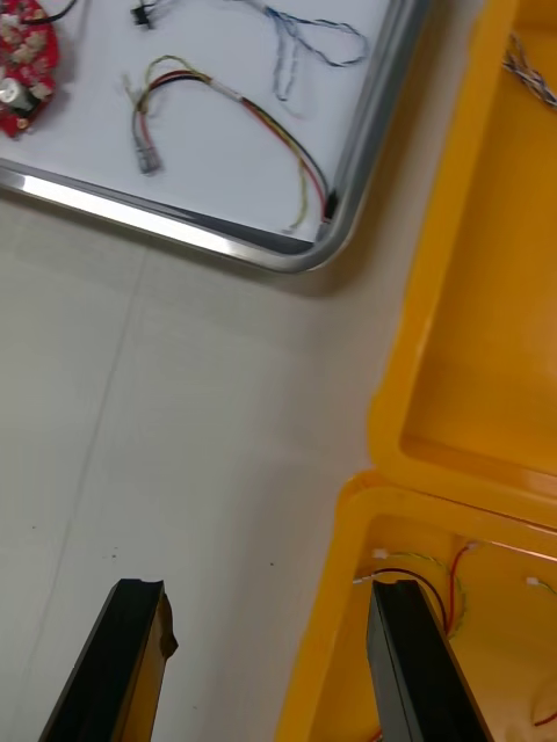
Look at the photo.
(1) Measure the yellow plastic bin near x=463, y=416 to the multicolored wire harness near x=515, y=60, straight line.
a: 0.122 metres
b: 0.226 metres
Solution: b
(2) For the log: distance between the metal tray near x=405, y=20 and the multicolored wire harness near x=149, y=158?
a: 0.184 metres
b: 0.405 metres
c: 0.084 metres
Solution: a
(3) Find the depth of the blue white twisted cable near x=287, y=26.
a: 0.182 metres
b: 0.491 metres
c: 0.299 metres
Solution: c
